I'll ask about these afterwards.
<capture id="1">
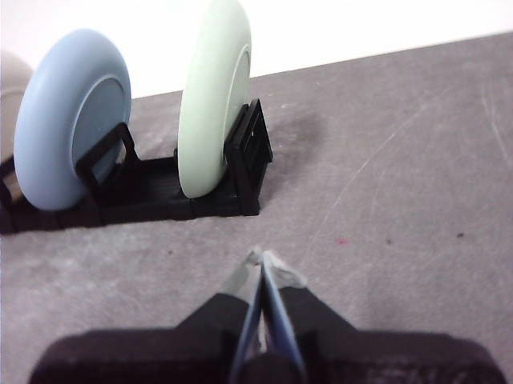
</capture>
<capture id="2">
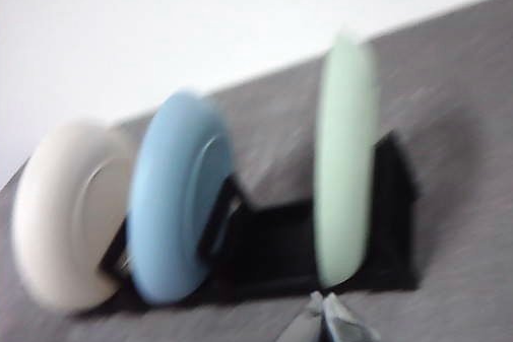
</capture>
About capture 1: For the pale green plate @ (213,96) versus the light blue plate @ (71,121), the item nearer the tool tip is the pale green plate.
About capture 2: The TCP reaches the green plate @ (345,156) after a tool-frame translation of 1.4 cm to the right, 0.9 cm up and 15.8 cm forward.
